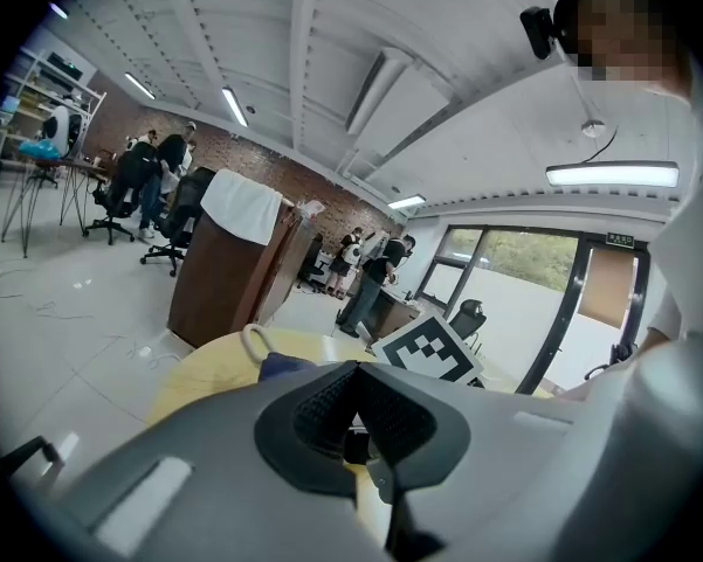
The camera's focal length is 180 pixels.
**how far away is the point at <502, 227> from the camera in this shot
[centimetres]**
236.9

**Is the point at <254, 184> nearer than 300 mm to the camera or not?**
no

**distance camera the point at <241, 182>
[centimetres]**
62.3

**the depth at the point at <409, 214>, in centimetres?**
427.3

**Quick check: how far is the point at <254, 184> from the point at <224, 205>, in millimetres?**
158

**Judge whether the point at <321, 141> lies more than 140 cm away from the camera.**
yes

